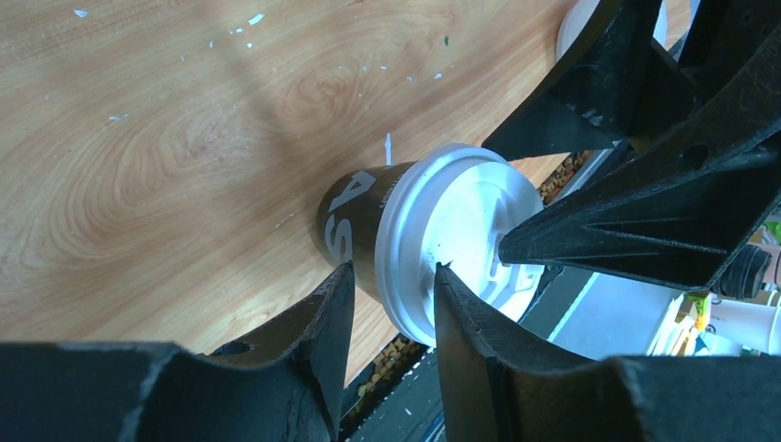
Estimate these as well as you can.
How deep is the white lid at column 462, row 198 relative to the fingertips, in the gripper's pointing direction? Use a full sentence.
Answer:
Along the gripper's pointing direction, the white lid at column 462, row 198 lies ahead of the fingertips by 2.5cm.
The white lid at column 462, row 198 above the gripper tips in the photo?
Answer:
Yes.
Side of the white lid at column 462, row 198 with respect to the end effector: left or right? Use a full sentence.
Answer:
Aligning the TCP with the white lid at column 462, row 198 requires a shift to the right.
